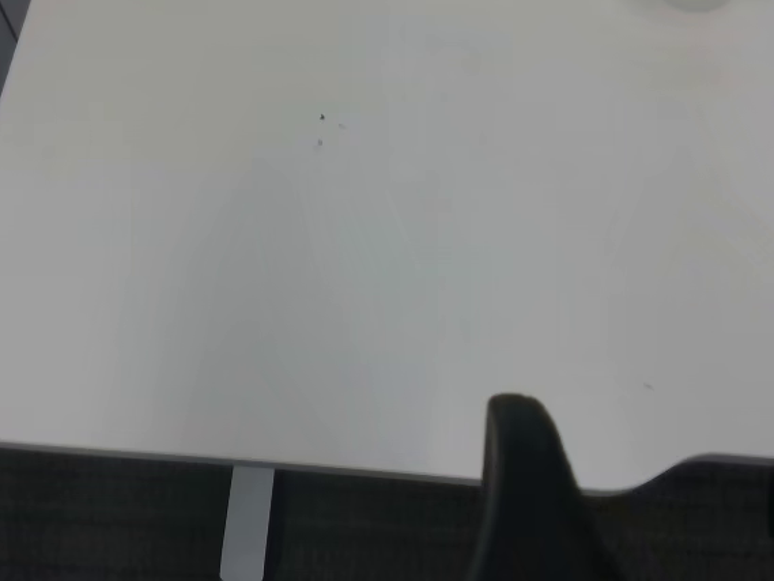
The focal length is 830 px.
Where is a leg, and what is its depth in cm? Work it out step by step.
Position in the image: (250, 527)
Opposite edges: (226, 522), (266, 526)
Size in pixels = sqrt((266 - 226)**2 + (526 - 522)**2) = 40 px
Real size ~ 6.0 cm
Depth = focal length * real size / size in pixels = 830 * 6.0 / 40 = 124.5 cm
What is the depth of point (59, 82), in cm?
57.5
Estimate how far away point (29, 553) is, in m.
1.22
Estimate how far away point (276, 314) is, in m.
0.50
